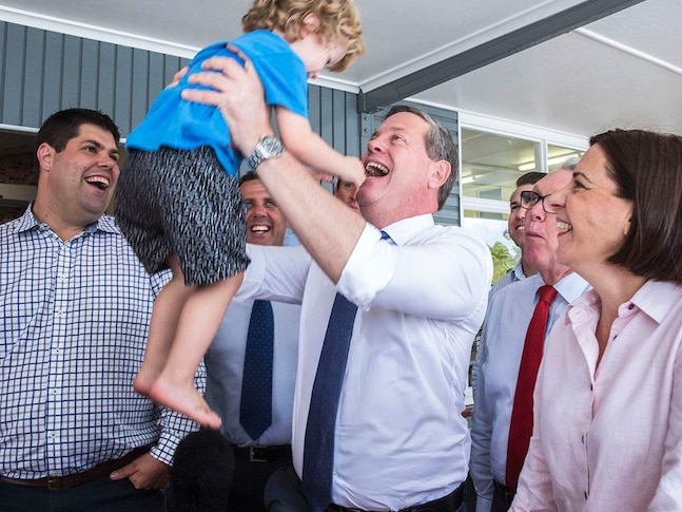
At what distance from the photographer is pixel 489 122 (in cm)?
603

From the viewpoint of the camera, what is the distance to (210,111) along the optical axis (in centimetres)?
117

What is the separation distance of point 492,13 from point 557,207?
2.45m

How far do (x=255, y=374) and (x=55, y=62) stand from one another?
2.67 metres

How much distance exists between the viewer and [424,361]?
1.56 metres

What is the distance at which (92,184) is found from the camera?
2.19m

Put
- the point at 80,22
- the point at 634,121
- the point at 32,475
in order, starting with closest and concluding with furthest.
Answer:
the point at 32,475 < the point at 80,22 < the point at 634,121

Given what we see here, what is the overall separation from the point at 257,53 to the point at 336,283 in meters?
0.48

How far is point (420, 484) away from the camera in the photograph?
1.53 m

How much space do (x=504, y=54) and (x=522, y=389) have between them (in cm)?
256

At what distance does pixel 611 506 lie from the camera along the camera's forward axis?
1.13m

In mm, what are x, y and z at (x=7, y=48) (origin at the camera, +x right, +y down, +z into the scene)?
(-1983, -1239, 3668)

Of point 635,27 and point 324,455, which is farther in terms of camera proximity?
point 635,27

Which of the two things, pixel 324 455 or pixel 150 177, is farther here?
pixel 324 455

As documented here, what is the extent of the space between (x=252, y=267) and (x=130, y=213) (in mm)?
568

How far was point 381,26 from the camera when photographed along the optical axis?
12.6ft

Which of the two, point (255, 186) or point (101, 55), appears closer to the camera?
point (255, 186)

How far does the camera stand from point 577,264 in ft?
4.35

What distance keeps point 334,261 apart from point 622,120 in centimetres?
563

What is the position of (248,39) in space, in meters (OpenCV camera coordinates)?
(-0.19, -0.43, 1.22)

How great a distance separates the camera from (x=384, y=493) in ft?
4.89

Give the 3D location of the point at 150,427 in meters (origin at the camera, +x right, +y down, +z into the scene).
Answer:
(-0.66, 0.59, 2.14)

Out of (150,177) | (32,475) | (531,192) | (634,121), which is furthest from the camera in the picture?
(634,121)
